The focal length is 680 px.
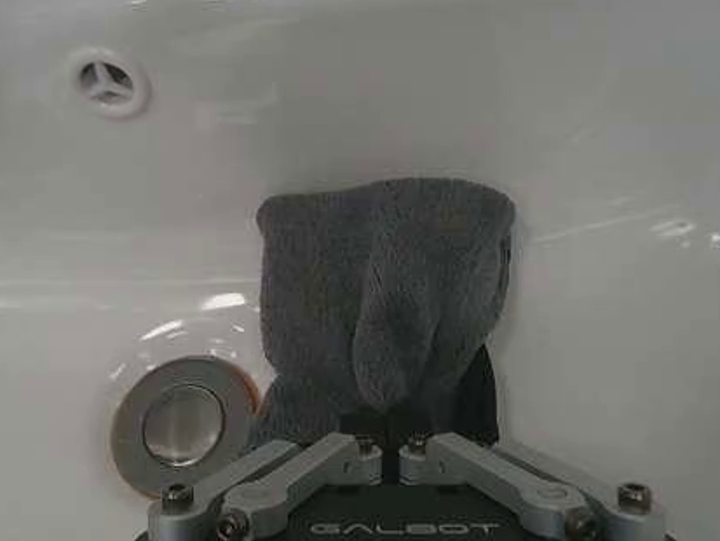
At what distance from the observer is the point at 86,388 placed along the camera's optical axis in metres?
0.27

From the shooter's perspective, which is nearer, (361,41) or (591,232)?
(361,41)

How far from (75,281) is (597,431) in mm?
209

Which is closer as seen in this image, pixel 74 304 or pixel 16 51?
pixel 16 51

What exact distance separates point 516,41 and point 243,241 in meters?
0.12

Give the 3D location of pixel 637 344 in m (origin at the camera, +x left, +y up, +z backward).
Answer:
(-0.101, -0.027, -0.247)

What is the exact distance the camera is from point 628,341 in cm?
24.8

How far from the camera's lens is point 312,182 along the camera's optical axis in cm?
24.1

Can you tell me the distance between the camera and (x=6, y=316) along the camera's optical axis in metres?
0.28

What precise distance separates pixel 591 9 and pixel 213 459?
20.0cm

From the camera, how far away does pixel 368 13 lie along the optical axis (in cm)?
19.8

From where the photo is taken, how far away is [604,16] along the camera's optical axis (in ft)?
0.64

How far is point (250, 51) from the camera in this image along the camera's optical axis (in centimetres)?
20.8

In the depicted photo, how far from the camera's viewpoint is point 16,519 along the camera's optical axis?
0.26 m

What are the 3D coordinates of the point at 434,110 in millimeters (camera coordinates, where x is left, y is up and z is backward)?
(-24, 51, -219)

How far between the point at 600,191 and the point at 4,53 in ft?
0.67

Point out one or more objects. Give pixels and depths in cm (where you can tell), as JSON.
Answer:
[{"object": "towel", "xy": [382, 299]}, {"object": "chrome drain", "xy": [178, 426], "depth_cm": 26.2}]
